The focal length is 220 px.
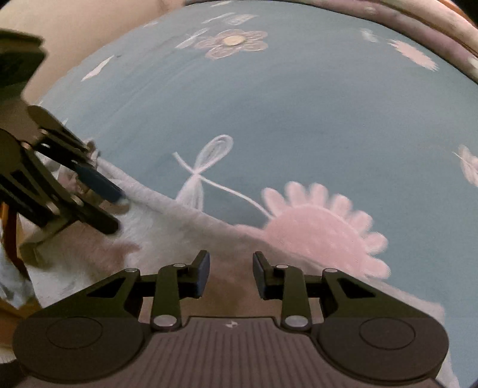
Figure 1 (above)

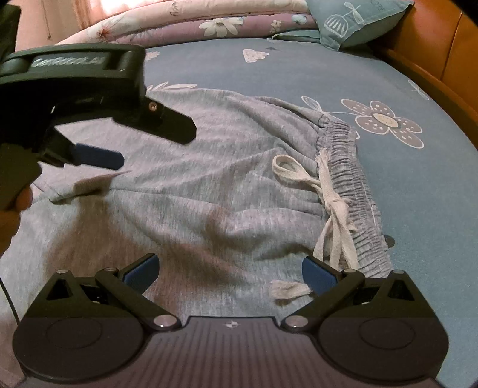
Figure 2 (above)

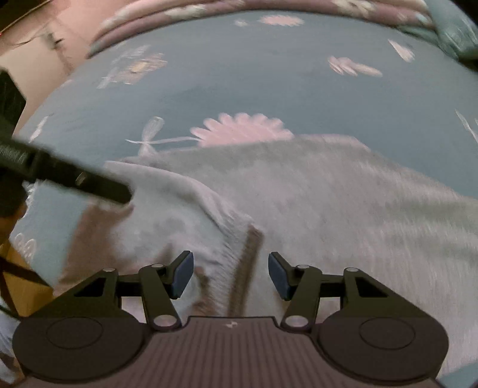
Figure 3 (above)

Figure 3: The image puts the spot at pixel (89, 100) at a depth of 49.2 centimetres.
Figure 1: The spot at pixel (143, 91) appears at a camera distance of 34.3 centimetres.
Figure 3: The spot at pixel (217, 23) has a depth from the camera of 59.8 centimetres.
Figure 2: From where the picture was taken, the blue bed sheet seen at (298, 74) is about 38.8 centimetres away.
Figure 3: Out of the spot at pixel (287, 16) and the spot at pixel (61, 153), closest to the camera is the spot at pixel (61, 153).
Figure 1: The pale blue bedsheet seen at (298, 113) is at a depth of 25.0 centimetres.
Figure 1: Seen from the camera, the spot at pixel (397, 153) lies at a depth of 20.2 centimetres.
